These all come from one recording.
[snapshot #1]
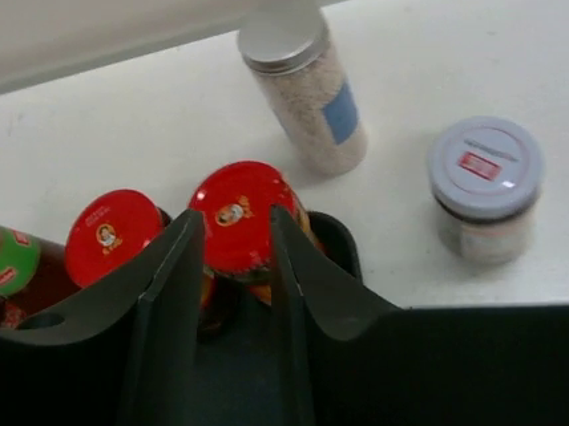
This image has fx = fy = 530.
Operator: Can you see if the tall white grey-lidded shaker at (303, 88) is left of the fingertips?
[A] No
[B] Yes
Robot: A
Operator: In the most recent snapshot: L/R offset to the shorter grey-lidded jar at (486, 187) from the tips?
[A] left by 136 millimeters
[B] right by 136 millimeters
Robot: B
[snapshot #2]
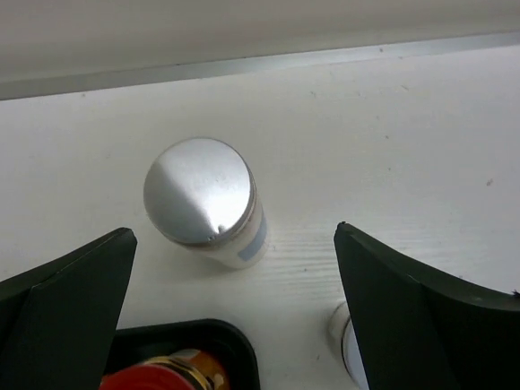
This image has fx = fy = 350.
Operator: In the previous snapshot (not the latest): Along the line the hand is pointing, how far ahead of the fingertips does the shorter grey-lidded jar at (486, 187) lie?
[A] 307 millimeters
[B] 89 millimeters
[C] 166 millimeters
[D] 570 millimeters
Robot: B
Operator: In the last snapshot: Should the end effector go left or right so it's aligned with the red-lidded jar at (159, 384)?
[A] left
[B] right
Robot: A
